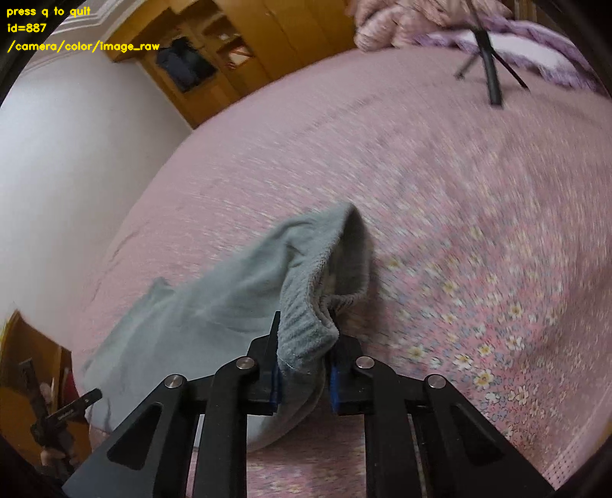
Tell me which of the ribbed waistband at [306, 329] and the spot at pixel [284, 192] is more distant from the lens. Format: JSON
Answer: {"value": "spot at pixel [284, 192]"}
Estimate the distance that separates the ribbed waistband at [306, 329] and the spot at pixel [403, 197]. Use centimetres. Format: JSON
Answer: {"value_cm": 15.7}
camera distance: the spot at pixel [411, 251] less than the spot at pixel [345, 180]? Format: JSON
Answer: {"value": true}
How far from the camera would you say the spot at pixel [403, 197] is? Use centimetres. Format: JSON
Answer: {"value_cm": 19.0}
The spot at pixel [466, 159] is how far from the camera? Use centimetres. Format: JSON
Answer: {"value_cm": 17.6}
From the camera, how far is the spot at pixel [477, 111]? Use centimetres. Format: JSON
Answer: {"value_cm": 20.2}
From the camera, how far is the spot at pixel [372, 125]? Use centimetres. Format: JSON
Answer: {"value_cm": 26.8}
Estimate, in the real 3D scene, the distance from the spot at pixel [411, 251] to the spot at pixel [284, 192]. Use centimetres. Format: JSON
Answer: {"value_cm": 16.1}
